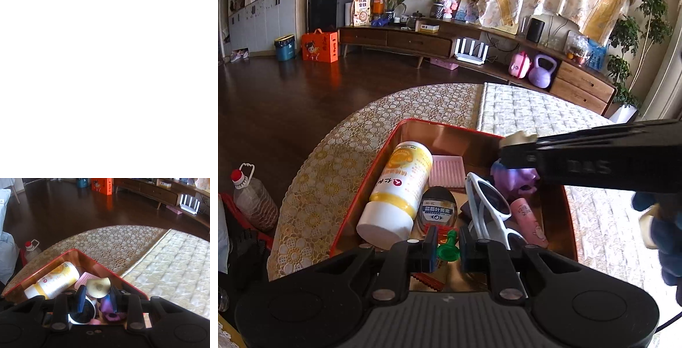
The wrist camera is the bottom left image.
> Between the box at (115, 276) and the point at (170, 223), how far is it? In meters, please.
1.514 meters
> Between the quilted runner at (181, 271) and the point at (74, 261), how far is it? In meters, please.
0.255 meters
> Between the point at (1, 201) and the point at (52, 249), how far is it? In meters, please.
0.635 meters
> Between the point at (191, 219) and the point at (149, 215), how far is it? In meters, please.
0.670 meters
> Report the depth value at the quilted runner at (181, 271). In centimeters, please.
That's 29.0 centimeters.
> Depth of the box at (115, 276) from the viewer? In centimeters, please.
Depth: 21.2 centimeters.
